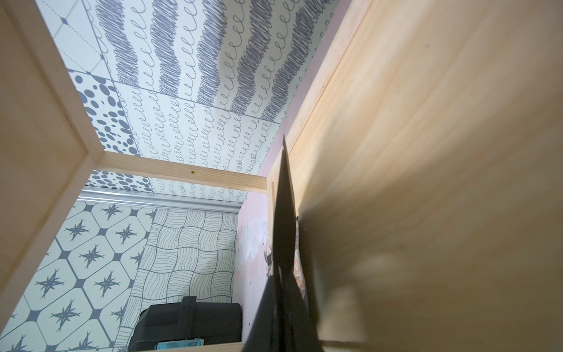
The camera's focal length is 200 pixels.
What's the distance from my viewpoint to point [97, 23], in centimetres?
Around 23.8 centimetres.
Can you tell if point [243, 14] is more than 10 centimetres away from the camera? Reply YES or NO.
YES
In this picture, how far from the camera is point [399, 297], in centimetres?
The camera is 7.1 centimetres from point [399, 297].
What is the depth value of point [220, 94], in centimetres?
Roughly 32.3 centimetres from the viewpoint.
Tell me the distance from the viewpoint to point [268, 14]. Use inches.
The camera is 9.2 inches from point [268, 14].
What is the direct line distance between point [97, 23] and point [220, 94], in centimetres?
It's about 15.9 centimetres.
